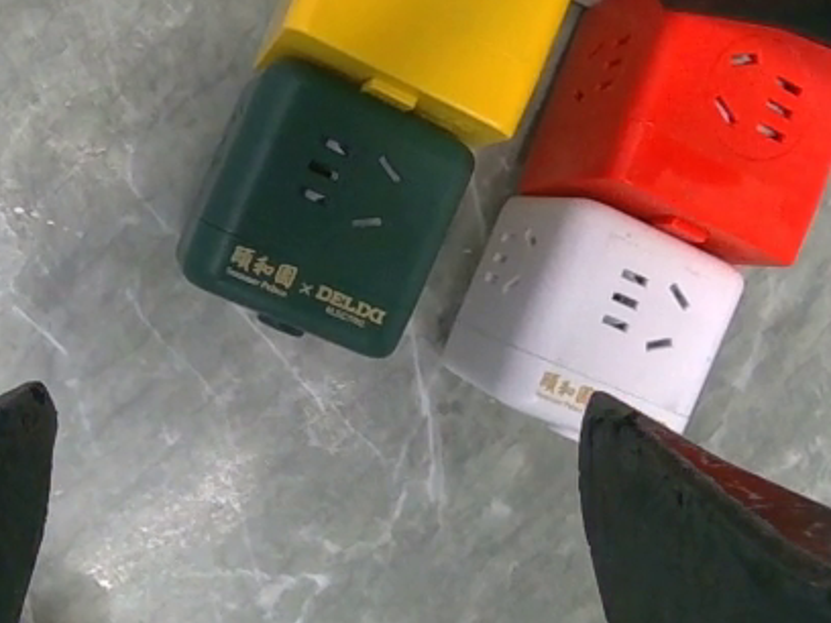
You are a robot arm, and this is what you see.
Question: Locate a green cube and estimate the distance from the camera (centimetres).
Answer: (326, 206), 20.5 centimeters

Question: Can you see a white cube? True or false?
Answer: true

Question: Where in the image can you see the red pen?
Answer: not in view

